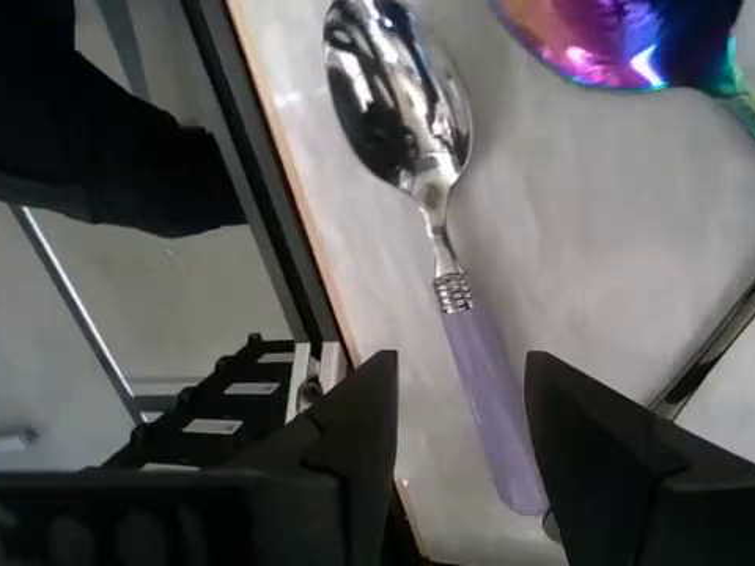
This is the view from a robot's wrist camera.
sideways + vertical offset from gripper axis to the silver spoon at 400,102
0.014 m left, 0.054 m up
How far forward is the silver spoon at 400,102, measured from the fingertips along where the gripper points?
approx. 0.014 m
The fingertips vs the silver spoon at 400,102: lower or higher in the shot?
lower
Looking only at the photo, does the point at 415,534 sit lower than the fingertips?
yes
